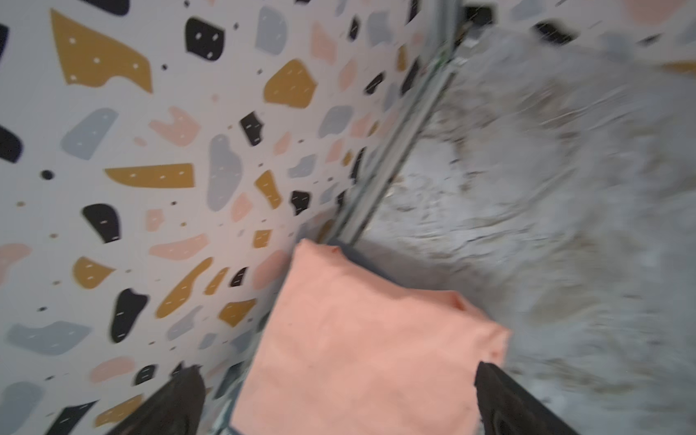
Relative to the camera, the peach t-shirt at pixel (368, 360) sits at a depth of 0.27m.
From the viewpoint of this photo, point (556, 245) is 0.30m away.
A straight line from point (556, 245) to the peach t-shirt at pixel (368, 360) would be 0.23m long.
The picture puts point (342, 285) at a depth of 0.29m.
